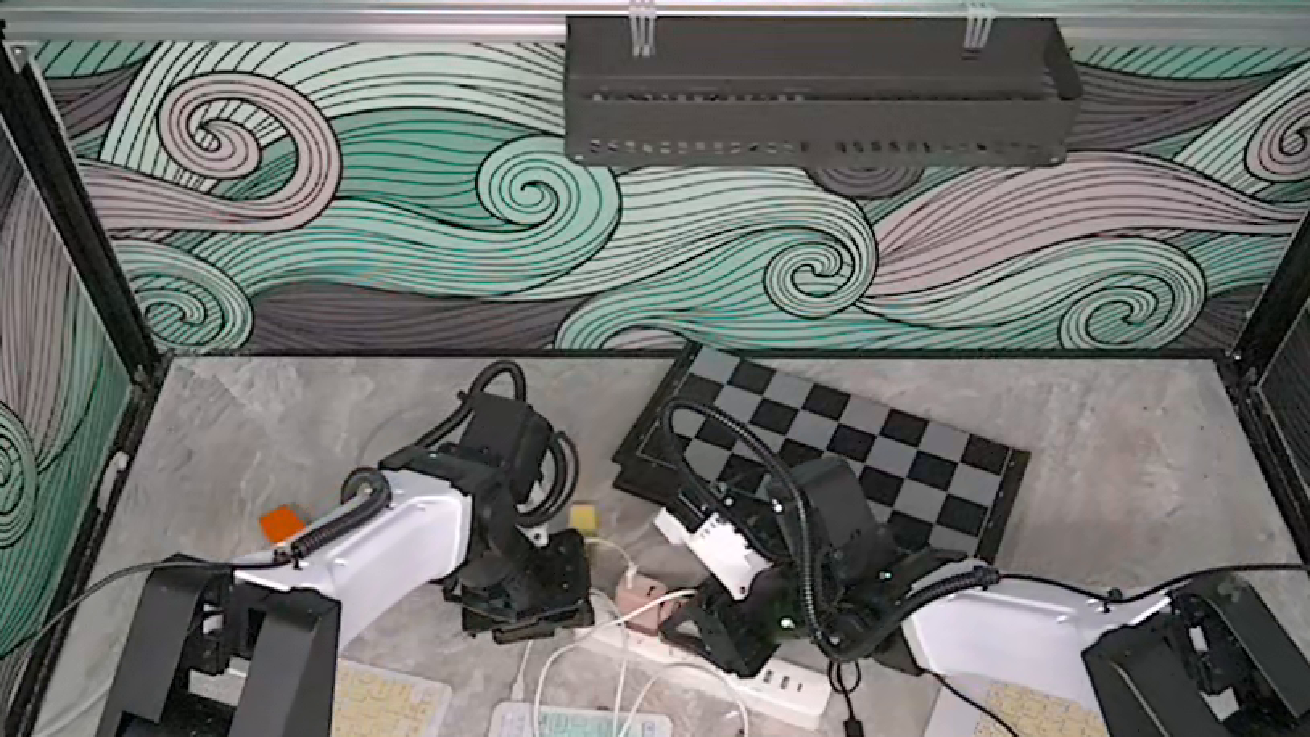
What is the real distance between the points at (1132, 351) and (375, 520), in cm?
94.2
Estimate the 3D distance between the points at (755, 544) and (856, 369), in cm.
42.2
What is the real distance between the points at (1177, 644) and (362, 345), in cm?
91.9
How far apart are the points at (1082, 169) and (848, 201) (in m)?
0.219
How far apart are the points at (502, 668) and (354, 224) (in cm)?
47.2
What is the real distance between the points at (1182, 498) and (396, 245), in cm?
81.2
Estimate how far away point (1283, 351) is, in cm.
124.0
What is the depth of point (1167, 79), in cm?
103.6
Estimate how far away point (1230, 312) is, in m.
1.256
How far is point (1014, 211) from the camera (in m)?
1.155
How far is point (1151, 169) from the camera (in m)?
1.119
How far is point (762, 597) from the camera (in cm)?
86.7
